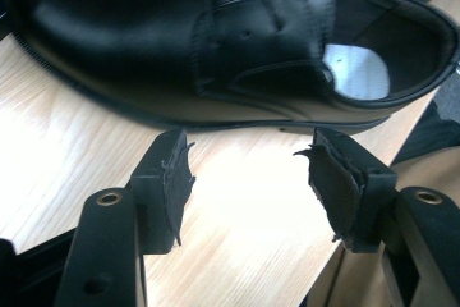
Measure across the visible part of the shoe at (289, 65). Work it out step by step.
Physical size ≈ 25.9 cm
Edge pixels: (46, 65), (455, 65)
Apparent size = 455 - 46 = 409 px
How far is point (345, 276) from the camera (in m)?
0.258
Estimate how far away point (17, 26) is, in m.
0.188
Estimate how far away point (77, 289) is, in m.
0.048
